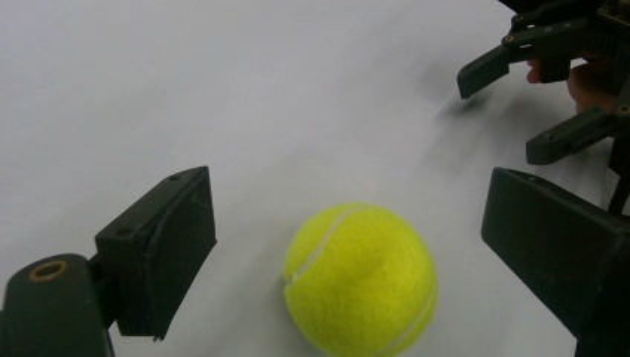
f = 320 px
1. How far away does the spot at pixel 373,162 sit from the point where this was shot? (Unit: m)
About 0.22 meters
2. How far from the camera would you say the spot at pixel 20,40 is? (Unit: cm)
About 19 centimeters
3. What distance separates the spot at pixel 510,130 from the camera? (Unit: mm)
About 273 millimeters
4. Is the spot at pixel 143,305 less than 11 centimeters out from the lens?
Yes
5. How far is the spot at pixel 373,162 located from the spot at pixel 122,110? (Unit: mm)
About 158 millimeters
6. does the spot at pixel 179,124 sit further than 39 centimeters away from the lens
No
